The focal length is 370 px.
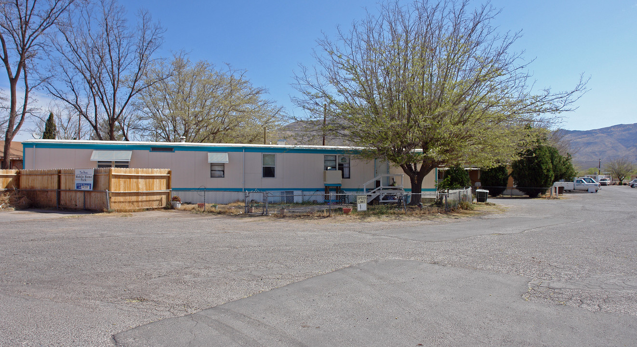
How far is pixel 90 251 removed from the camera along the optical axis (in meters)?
7.67

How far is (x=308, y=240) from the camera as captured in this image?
365 inches

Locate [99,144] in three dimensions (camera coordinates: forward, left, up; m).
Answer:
(17.52, 10.46, 1.37)

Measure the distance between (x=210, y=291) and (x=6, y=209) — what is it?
14482 millimetres

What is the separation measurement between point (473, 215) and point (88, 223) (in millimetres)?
14310

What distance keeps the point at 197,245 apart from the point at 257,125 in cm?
2172

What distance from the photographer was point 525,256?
7582 mm

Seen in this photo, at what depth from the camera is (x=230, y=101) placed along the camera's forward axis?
28.9m

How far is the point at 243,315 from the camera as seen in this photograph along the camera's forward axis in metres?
4.36

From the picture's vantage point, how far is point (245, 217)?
13.7 metres

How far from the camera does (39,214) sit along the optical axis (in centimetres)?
1381

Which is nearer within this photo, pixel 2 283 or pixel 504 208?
pixel 2 283

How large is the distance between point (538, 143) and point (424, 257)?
24487mm

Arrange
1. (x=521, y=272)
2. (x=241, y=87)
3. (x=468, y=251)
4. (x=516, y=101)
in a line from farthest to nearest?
(x=241, y=87), (x=516, y=101), (x=468, y=251), (x=521, y=272)

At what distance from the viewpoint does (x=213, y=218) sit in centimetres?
1359

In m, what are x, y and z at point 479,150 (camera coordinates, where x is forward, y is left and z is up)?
(15.20, -6.64, 0.95)

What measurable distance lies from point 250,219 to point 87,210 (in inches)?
283

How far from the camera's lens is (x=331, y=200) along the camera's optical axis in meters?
18.7

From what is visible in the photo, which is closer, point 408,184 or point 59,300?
point 59,300

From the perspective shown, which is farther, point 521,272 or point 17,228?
point 17,228

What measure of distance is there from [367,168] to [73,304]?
16.7 m

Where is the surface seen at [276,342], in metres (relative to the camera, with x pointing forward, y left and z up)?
(3.68, 0.42, -1.69)

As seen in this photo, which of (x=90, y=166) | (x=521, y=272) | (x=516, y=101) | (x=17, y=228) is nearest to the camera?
(x=521, y=272)
